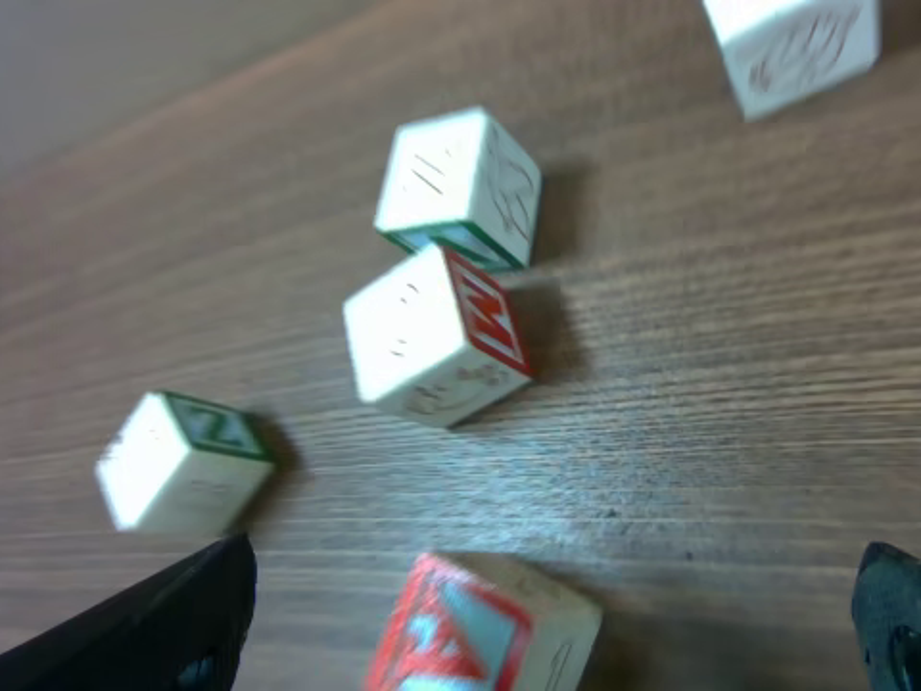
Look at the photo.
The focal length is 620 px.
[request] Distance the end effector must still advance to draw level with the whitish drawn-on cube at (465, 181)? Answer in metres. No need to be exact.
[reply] 0.08
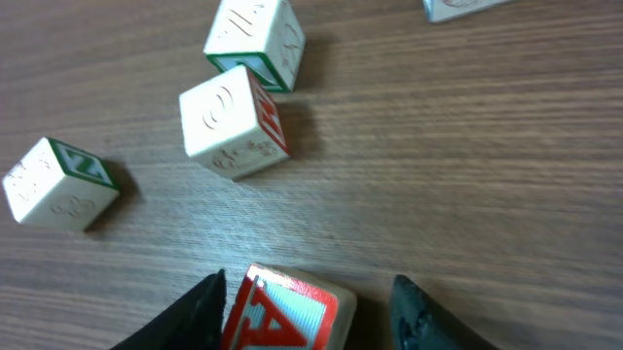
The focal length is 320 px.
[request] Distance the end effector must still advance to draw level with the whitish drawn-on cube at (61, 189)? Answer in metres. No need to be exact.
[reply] 0.05
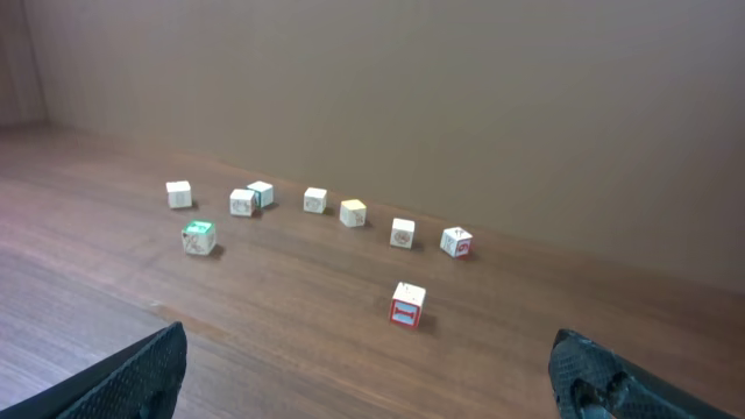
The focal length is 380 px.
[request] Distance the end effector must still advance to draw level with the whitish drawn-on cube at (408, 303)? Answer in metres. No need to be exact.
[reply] 0.23
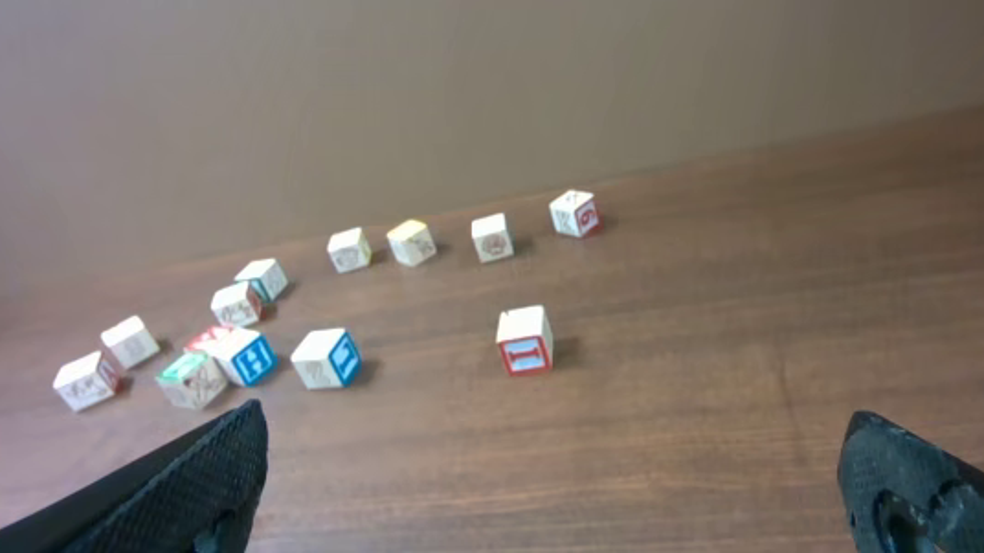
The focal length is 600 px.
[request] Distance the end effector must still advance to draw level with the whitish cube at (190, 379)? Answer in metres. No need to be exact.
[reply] 0.27
